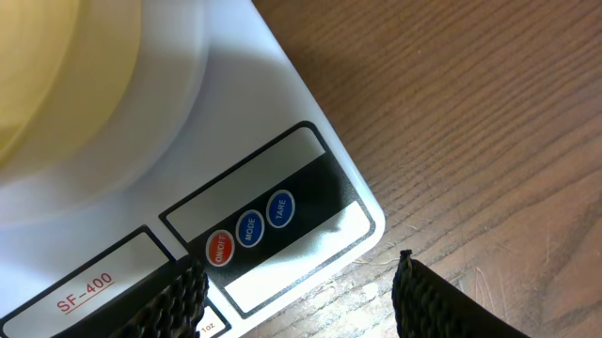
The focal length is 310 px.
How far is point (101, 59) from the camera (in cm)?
8.7
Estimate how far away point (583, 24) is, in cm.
14.5
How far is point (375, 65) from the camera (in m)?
0.14
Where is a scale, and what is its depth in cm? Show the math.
Pixel: (213, 177)
Opposite edges: (49, 168), (356, 168)
Size in the image = 356 − 49 = 307 px
Real size ≈ 10.2 cm
Depth = focal length × real size / size in the image = 310 × 10.2 / 307 = 10.3 cm
